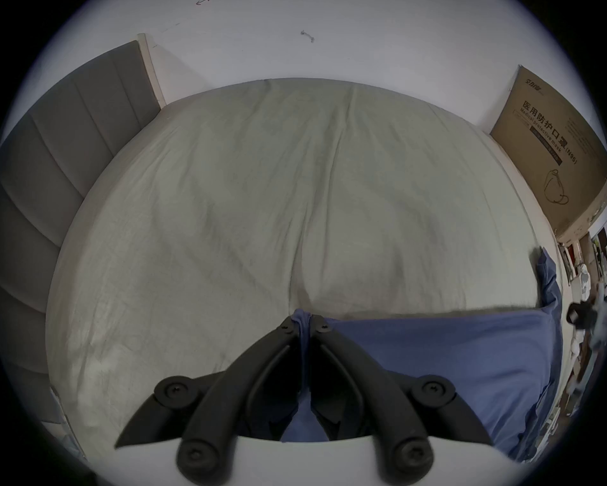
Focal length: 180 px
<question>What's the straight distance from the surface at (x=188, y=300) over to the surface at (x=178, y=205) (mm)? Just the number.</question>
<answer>116</answer>
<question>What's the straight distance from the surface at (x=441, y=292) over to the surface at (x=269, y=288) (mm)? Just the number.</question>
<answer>158</answer>
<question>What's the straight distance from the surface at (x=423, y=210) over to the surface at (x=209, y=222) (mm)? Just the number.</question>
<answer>235</answer>
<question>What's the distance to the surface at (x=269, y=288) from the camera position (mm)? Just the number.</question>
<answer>139</answer>
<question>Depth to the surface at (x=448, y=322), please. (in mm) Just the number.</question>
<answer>130</answer>
